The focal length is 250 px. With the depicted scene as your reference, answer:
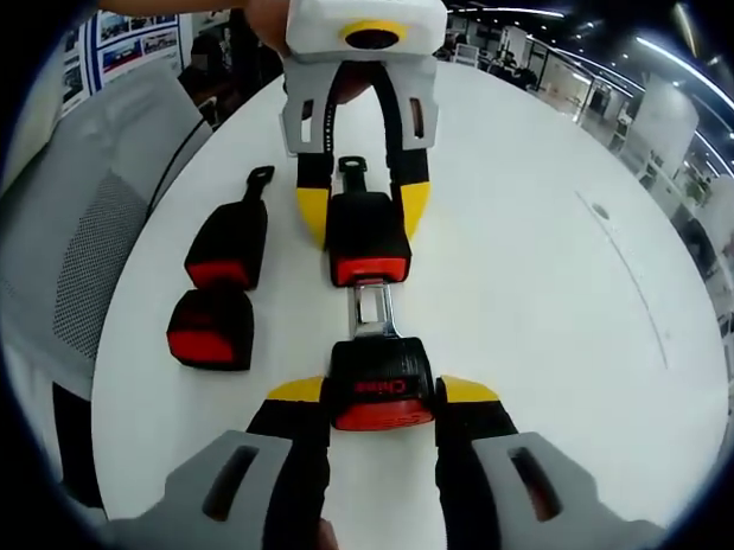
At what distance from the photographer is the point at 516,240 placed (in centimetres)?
21.2

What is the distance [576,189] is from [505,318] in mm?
310

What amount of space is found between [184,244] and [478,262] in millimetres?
260

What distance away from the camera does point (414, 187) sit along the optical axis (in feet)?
0.523

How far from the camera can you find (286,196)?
226mm

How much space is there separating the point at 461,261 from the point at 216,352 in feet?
0.597

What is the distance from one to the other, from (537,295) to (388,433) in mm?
159

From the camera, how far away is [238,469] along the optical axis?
0.148 ft

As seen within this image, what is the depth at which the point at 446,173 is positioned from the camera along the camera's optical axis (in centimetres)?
26.1

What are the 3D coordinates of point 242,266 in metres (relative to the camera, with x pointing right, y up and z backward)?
(-0.076, 0.005, -0.140)

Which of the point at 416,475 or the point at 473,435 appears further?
the point at 416,475

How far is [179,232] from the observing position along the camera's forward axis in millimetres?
195

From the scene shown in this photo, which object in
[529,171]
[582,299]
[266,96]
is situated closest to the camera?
[582,299]

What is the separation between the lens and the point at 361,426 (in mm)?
103

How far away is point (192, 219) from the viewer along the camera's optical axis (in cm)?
20.5

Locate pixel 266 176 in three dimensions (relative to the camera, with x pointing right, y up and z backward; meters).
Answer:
(-0.105, 0.102, -0.232)

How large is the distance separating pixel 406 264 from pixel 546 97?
16.616 feet

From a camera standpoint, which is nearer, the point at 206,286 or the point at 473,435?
the point at 473,435

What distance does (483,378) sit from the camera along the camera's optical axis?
136 millimetres

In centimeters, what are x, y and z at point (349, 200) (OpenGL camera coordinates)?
(-1.3, 5.3, -17.4)

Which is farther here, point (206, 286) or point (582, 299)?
point (582, 299)

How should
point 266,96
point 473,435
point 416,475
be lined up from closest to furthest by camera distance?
1. point 473,435
2. point 416,475
3. point 266,96

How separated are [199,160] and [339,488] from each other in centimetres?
39.6
